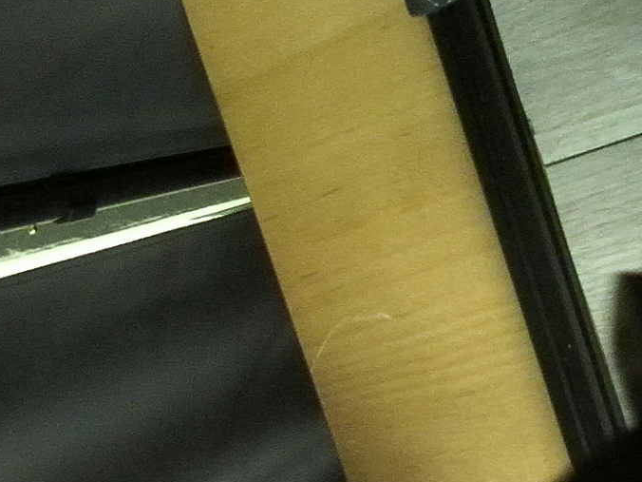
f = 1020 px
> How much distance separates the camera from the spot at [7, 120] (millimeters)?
The camera is 559 mm from the spot at [7, 120].
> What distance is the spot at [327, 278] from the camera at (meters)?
About 0.498 m from the camera.
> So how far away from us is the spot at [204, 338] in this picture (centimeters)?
About 71.5 cm.
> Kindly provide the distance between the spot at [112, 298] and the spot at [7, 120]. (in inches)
It's about 6.3 in.
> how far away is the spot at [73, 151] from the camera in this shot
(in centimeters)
64.1 cm or so.
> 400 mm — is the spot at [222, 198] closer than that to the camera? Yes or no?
No
